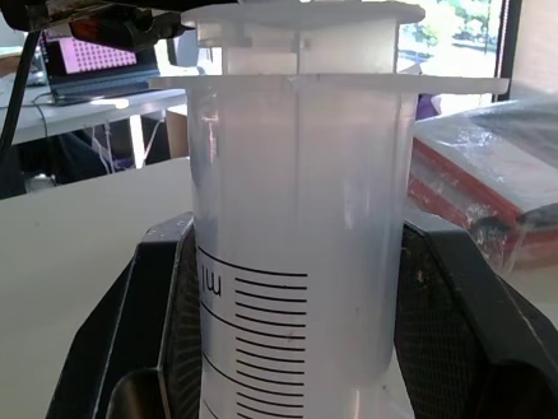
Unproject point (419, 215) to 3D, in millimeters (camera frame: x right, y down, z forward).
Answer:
(24, 1, 91)

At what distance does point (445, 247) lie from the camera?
0.078 m

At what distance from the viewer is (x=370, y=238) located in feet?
0.259

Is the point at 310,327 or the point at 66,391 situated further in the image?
the point at 310,327

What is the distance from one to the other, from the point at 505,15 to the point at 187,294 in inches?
41.46

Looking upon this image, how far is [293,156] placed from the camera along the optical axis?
0.244 ft

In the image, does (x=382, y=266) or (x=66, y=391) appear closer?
(x=66, y=391)

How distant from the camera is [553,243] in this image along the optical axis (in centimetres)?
36.6

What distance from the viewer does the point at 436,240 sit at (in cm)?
7.9

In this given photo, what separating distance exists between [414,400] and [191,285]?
40 millimetres

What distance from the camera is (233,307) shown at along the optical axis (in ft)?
0.270

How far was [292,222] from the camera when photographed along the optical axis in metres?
0.076

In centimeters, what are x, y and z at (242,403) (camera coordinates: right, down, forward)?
(-0.6, 3.4, 8.8)

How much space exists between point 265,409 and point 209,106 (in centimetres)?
5.2

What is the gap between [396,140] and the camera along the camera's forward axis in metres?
0.078

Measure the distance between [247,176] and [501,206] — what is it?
326 millimetres

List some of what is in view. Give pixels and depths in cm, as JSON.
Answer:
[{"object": "syringe", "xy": [294, 287], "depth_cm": 7.8}]
